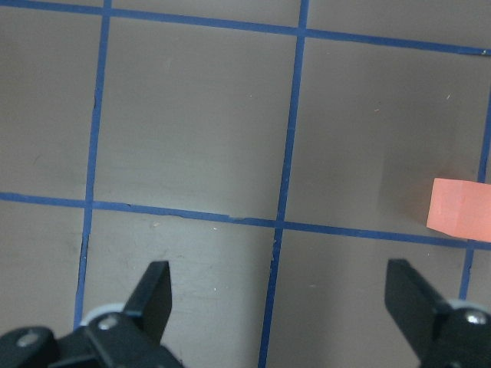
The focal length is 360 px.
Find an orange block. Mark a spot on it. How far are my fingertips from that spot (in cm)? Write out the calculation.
Where the fingertips would meet: at (277, 269), depth: about 15.9 cm
Orange block: at (459, 214), depth: about 39.0 cm
Ahead = object depth - fingertip depth = 39.0 - 15.9 = 23.1 cm
Right of the fingertips: about 21.5 cm
Down from the fingertips: about -0.4 cm
Straight-line distance = sqrt(ahead^2 + right^2 + down^2) = sqrt(23.1^2 + 21.5^2 + (-0.4)^2) = 31.6 cm
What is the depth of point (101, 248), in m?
0.452
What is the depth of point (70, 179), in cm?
44.7
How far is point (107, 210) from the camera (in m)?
0.450
